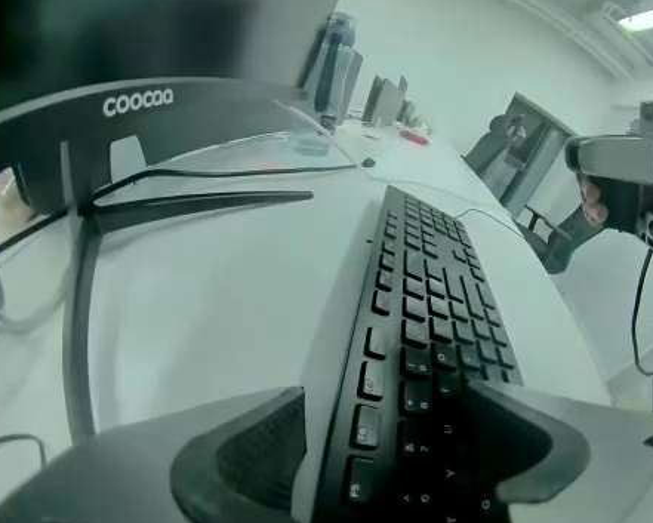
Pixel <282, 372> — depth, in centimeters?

11.3 cm

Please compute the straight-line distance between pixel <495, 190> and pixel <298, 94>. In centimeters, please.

404.8 cm

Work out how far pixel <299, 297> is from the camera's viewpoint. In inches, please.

6.1 in

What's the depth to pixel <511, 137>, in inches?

36.5 in

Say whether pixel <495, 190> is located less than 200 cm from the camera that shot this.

no

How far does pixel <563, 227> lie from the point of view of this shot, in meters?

1.068 m

